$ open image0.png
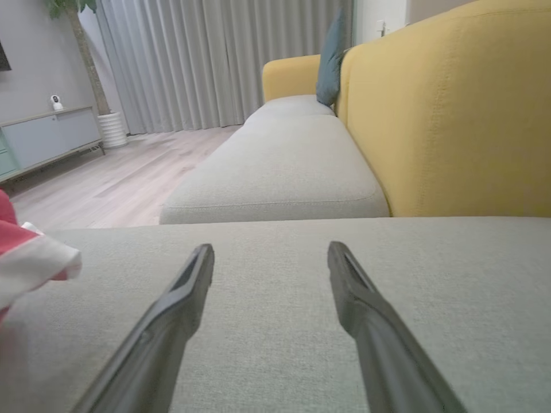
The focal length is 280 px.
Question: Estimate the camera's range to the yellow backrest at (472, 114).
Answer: ~47.4 cm.

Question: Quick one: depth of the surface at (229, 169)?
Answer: ~79.2 cm.

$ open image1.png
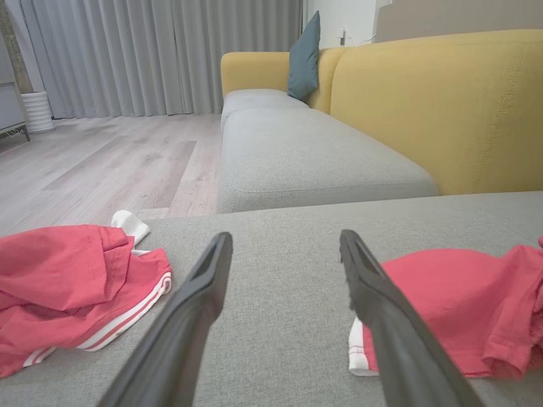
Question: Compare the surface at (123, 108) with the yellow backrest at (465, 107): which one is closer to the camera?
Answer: The yellow backrest at (465, 107).

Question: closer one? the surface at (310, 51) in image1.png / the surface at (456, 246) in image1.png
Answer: The surface at (456, 246) in image1.png.

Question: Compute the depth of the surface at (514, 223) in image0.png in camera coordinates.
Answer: ~42.0 cm.

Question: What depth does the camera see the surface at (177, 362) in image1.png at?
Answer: ~6.0 cm.

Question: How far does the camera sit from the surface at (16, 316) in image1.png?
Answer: ~22.4 cm.

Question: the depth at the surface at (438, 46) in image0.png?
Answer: ~49.0 cm.

